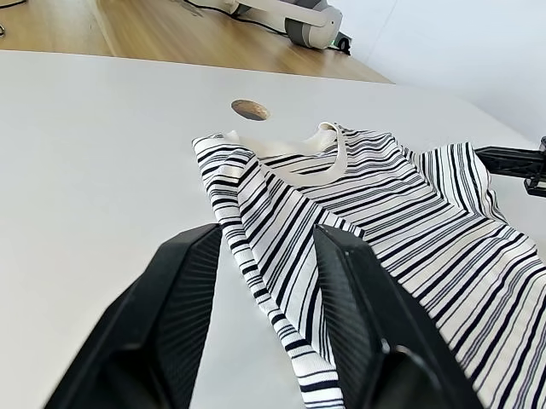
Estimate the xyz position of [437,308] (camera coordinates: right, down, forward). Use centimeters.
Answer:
(12.3, 6.8, 19.9)

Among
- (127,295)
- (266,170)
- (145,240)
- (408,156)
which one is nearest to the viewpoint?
(127,295)

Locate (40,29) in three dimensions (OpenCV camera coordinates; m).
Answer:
(-0.305, -0.245, 0.322)

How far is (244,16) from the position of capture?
0.656 meters

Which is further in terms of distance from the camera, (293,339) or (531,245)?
(531,245)

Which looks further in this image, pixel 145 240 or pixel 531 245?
pixel 531 245

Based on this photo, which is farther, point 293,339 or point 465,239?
point 465,239

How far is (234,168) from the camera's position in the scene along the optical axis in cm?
21.3

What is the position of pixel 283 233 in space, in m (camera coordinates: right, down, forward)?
(0.005, 0.011, 0.200)

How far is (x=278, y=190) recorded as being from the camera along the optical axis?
22.5 cm

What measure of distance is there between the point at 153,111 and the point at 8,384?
24.1cm

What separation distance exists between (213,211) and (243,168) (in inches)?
1.80

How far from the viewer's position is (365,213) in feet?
0.818

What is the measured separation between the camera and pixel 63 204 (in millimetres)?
170

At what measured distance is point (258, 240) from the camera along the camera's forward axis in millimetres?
189

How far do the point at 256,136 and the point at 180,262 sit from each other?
248 mm

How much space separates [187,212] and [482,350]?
238 millimetres

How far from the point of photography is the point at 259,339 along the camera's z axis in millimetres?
152

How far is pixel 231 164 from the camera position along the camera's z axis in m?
0.214

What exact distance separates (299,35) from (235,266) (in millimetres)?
670

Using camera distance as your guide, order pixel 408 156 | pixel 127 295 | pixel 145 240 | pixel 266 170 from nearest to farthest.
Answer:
pixel 127 295 → pixel 145 240 → pixel 266 170 → pixel 408 156

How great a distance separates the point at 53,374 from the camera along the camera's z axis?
11.5 cm
